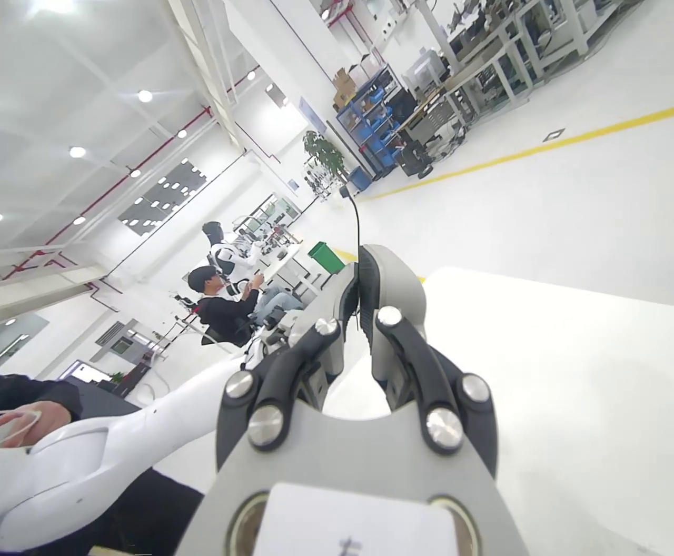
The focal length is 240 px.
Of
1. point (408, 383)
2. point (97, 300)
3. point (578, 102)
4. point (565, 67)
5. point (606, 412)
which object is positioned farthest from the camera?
point (97, 300)

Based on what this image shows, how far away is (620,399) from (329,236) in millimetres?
4150

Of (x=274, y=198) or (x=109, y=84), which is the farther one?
(x=274, y=198)

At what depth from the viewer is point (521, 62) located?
279.6 cm

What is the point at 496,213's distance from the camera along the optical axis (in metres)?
1.713

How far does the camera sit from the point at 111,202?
5070 mm

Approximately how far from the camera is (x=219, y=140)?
19.319 ft

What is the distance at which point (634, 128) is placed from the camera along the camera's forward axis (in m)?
1.385

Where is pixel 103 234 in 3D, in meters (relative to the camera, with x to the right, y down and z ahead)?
(-5.541, -0.570, 5.142)

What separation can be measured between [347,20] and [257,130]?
331.8 cm

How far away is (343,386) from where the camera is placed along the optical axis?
54.9 cm

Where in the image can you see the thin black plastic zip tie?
[359,231]

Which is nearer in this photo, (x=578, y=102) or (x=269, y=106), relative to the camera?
(x=578, y=102)

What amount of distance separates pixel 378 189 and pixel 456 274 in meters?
4.237

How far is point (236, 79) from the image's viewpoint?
5.605m

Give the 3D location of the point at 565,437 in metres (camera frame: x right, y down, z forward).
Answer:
(0.225, 0.192, 0.254)

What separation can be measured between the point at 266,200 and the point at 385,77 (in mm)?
3867

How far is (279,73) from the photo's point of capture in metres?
4.526
